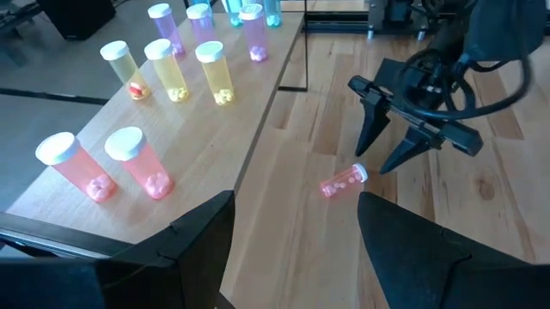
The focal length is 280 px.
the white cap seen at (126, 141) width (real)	3 centimeters
